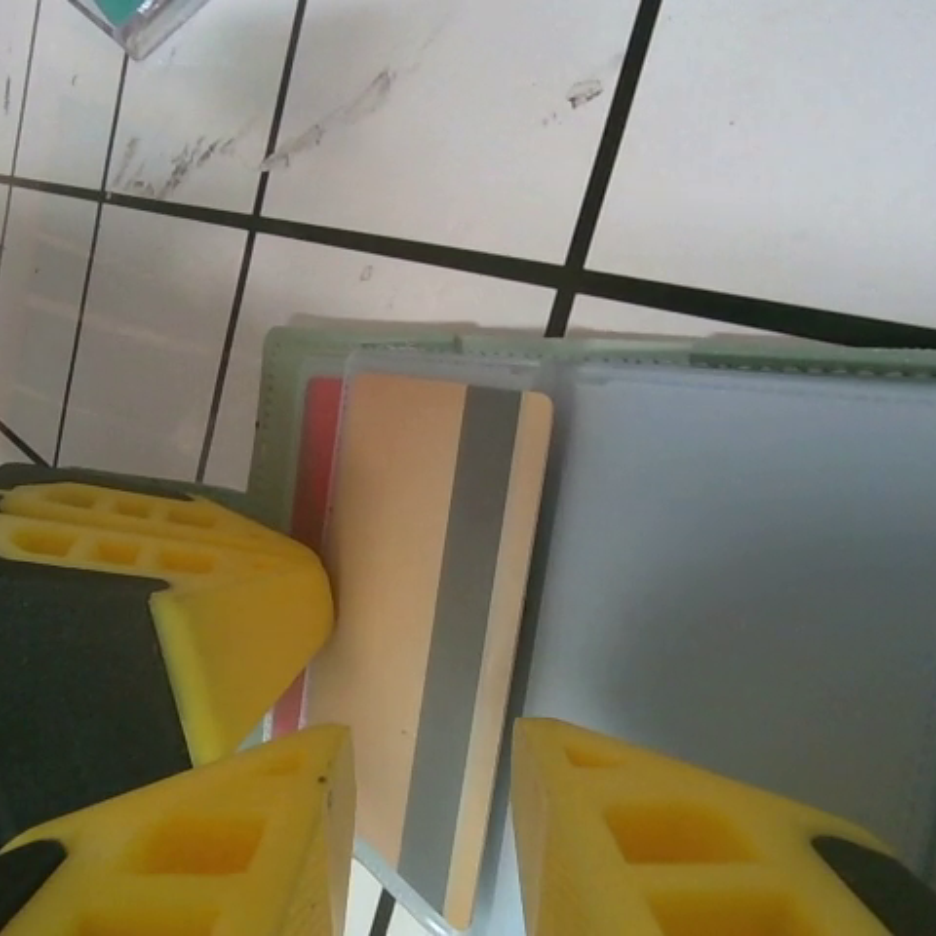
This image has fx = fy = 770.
To get the red card at (x=316, y=449) to the horizontal middle of the wrist-camera image, which way does it need to be moved sideways?
right

What 3D move in camera directions (left/right, up/down, forward/back) takes the striped credit card at (x=398, y=566) to the position of the red card at (x=316, y=449)? Report lengths in centimetres.
1.8 left, 2.2 up and 2.2 forward

